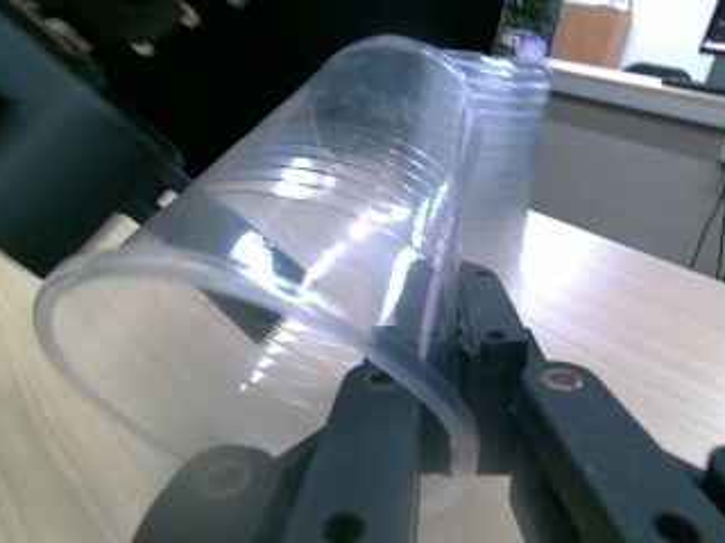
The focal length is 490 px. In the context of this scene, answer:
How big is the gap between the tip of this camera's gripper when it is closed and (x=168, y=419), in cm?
7.3

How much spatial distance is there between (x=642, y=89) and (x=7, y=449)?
1574 millimetres

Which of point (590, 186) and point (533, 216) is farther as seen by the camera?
point (590, 186)

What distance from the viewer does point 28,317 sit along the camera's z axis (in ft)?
1.07

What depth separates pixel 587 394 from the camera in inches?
2.62

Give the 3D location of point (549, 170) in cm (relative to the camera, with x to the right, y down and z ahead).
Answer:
(63.7, -34.3, 163.0)

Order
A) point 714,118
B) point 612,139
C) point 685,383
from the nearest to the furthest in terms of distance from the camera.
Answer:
point 685,383, point 714,118, point 612,139

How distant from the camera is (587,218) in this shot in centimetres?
154.1

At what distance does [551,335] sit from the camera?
351mm

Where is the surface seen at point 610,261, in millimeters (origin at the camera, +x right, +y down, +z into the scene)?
(248, -10, 474)

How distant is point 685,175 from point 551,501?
1.52 metres

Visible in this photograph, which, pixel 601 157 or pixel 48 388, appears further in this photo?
pixel 601 157

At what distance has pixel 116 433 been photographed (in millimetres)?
249

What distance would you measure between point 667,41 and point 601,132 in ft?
5.40

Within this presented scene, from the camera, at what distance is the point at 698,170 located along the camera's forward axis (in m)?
1.25

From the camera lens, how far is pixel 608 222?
4.879 feet

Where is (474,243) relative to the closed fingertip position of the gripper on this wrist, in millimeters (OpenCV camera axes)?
(29, -18, 87)

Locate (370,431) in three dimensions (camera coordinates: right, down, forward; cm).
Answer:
(0.1, 2.0, 6.1)

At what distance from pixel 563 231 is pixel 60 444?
48.2 centimetres

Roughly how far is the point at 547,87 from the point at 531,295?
0.809 feet

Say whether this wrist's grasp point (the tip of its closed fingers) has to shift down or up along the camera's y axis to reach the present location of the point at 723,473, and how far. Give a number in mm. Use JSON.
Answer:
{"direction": "down", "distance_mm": 16}

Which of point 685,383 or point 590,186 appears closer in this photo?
point 685,383

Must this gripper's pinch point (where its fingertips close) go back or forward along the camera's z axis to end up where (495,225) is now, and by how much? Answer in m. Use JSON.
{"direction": "forward", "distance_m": 0.084}

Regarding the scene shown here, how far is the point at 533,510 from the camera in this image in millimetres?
66

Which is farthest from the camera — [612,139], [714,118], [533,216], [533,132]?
[612,139]

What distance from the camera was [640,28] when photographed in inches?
104.67

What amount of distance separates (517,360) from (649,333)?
348mm
